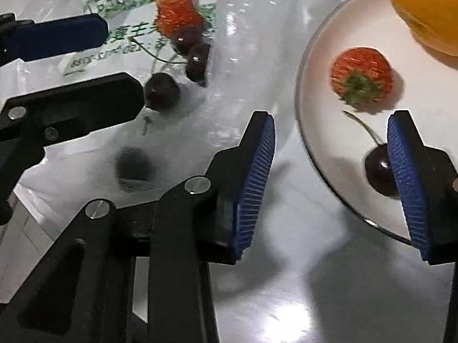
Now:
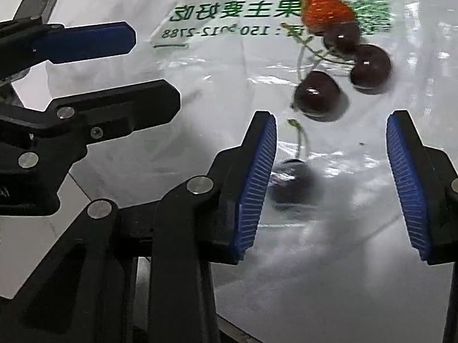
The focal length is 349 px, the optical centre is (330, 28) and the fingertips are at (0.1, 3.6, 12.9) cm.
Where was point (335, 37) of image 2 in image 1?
[177, 41]
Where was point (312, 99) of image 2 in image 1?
[156, 97]
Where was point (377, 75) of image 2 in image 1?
[203, 68]
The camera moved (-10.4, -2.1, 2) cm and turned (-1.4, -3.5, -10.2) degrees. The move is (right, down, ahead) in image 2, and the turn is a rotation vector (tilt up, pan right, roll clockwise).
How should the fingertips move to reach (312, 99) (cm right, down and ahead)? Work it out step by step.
In image 1: (156, 97)
Lens distortion: too large to triangulate
Estimated depth ≈ 20.3 cm
Right of the camera = (x - centre x) · depth / focal length = (312 - 330) · 20.3 / 349 = -1.0 cm
Down from the camera = (y - centre y) · depth / focal length = (99 - 28) · 20.3 / 349 = 4.1 cm
Offset = (right, down, depth) - fingertips = (-1.0, 4.1, 20.3) - (0.1, 3.6, 12.9) = (-1.1, 0.5, 7.4) cm
Between the fingers? no
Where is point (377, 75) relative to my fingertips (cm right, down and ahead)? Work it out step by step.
In image 1: (203, 68)
Lens distortion: small
With the camera's turn undone = (203, 68) rotated by (1.4, 3.5, 10.2) degrees = (223, 38)
Disparity in x = 223 - 377 = -154 px
Pixels from centre = 223 - 330 = -107 px
Depth = (focal length · move right - pixels from centre · move ahead) / disparity = (349 · (-10.4) - (-107) · 2) / (-154) = (-3629.6 - (-214)) / (-154) = -3415.6 / (-154) = 22.2 cm
Right of the camera = (x - centre x) · depth / focal length = (377 - 330) · 22.2 / 349 = 3.0 cm
Down from the camera = (y - centre y) · depth / focal length = (75 - 28) · 22.2 / 349 = 3.0 cm
Offset = (right, down, depth) - fingertips = (3.0, 3.0, 22.2) - (0.1, 3.6, 12.9) = (2.9, -0.6, 9.3) cm
Between the fingers? no
